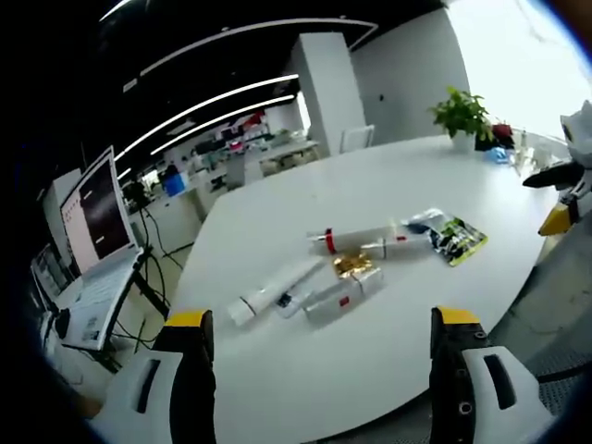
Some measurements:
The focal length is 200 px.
Checking the dark sachet at (455, 238) against the point at (330, 347), the farther from the camera turns out to be the dark sachet at (455, 238).
The distance from the camera to the point at (178, 253) comes out to 2.25 metres.
distance from the dark sachet at (455, 238) to the point at (178, 253) is roughly 2.96 metres
The z-distance from the camera to the point at (281, 175) is 1.05 metres.
Checking the point at (336, 118) against the point at (296, 155), the one with less depth is the point at (336, 118).
Measured in 3D, the distance from the point at (336, 118) to the point at (296, 155) is 1.69 metres.
The straight-line distance between the point at (257, 334) and the point at (281, 175) is 0.93 metres.
The distance from the camera to the point at (257, 334) comes out to 0.24 metres.
